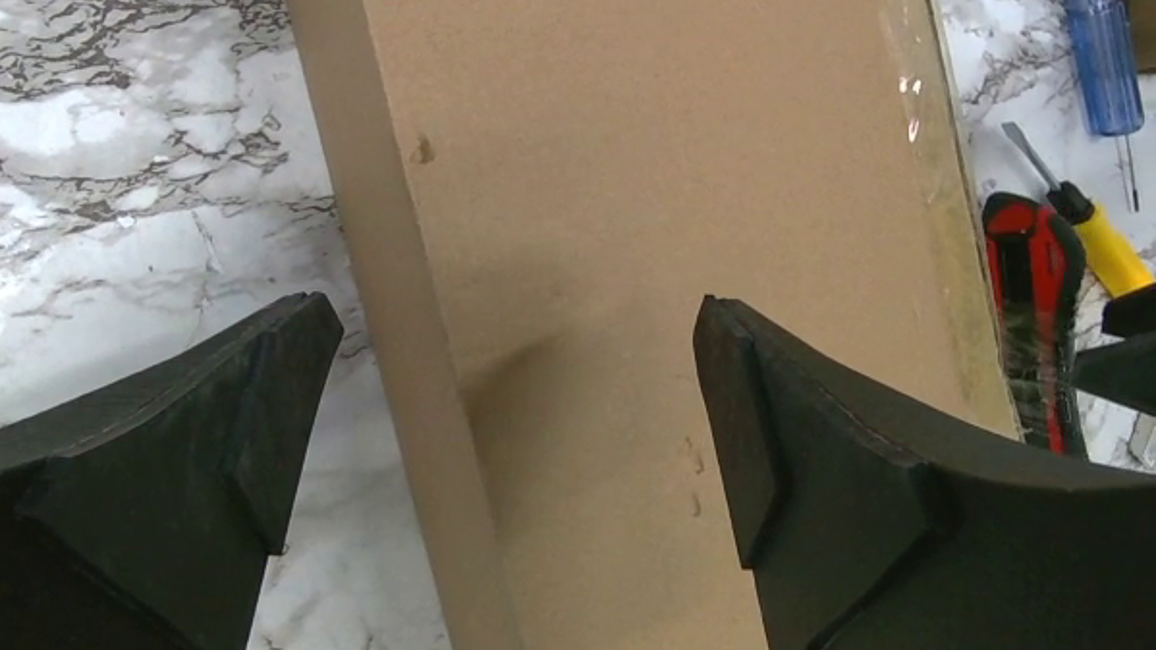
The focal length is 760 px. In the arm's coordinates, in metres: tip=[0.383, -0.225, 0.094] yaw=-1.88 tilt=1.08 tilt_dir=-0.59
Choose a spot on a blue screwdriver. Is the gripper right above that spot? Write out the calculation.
Blue screwdriver: at (1099, 37)
Where the gripper would land: (482, 316)
Gap right in the picture ~ 0.356 m
Gap up in the picture ~ 0.143 m
Picture right, in the arm's axes = (cos(yaw), sin(yaw)) = (cos(-1.88), sin(-1.88)) = (-0.304, -0.953)
Picture up, in the arm's axes = (-sin(yaw), cos(yaw)) = (0.953, -0.304)
Move = gap right * picture right + gap up * picture up = 0.356 * (-0.304, -0.953) + 0.143 * (0.953, -0.304) = (0.028, -0.383) m
Goal = tip + move = (0.383, -0.225) + (0.028, -0.383) = (0.411, -0.608) m
Distance to move = sqrt(0.028**2 + (-0.383)**2) = 0.384 m
Lined up (within 0.02 m)? 0.384 >= 0.02, so no
